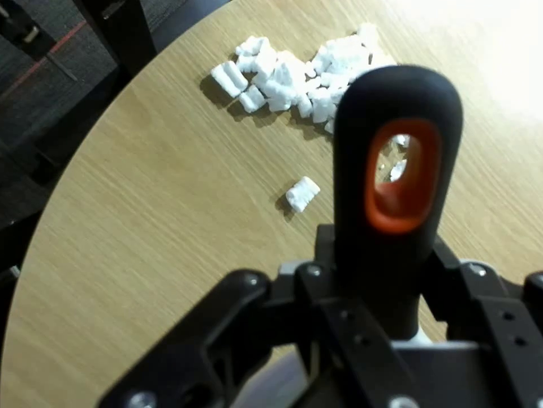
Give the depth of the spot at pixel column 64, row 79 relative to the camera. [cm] Approx. 109.4 centimeters
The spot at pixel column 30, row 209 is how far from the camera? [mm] Approx. 1089 millimeters
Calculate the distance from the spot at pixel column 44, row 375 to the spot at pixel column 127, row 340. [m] Approx. 0.074 meters
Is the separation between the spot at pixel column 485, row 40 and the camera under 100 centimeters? Yep
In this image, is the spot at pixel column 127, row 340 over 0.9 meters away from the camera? Nope
